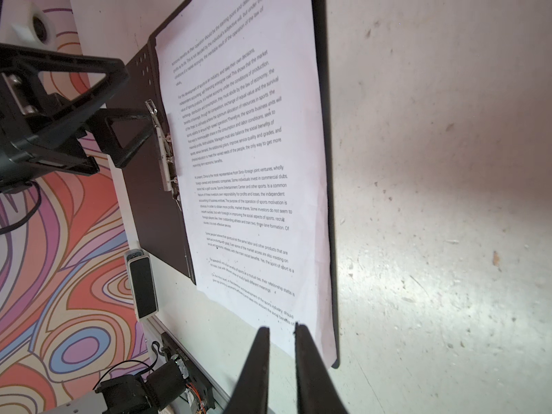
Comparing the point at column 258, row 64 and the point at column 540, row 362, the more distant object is the point at column 258, row 64.
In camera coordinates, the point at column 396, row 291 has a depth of 0.143 meters.
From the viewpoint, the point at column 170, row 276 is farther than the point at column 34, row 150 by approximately 0.256 meters.
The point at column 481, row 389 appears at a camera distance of 0.122 meters.
